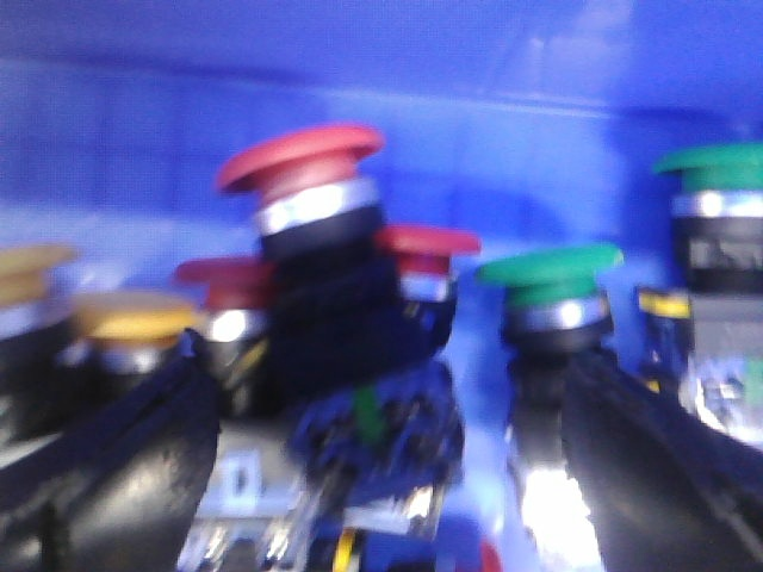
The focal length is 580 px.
[request] Select down or up: on screen, which way is the yellow button at pixel (128, 316) from the red cap at pixel (284, 166)?
a. down b. up
[reply] a
[request] What horizontal direction, left or right, takes the yellow button at pixel (128, 316) to the red cap at pixel (284, 166) in this picture?
a. right b. left
[reply] a
[request] With respect to the image's vertical axis, is the red button at pixel (240, 283) displaced down or up from the red cap at pixel (284, 166)?
a. up b. down
[reply] b
